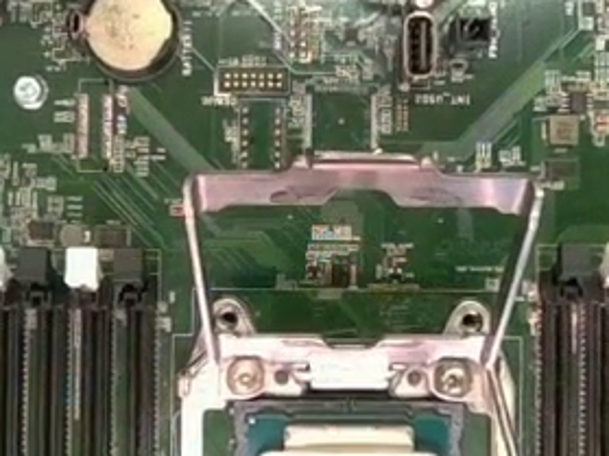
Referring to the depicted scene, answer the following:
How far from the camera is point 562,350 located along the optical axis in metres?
0.20

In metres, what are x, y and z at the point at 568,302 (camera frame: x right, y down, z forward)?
(0.059, 0.017, 0.195)

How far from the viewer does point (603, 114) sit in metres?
0.20

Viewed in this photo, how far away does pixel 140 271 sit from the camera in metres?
0.18

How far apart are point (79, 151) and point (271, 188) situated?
0.05 metres

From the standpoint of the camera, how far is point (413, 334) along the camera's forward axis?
0.20 meters

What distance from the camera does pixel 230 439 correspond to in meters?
0.20

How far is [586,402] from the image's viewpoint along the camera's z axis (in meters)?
0.20

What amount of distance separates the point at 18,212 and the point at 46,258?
0.078 feet

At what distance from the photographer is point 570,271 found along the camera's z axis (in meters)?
0.19

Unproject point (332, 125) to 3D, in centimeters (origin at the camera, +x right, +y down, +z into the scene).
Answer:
(0.6, -2.4, 20.0)

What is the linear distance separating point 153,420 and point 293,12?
3.90 inches

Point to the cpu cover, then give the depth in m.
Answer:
(361, 190), 0.198 m

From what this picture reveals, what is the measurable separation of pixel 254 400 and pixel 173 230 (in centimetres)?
4.3

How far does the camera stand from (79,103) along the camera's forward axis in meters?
0.20
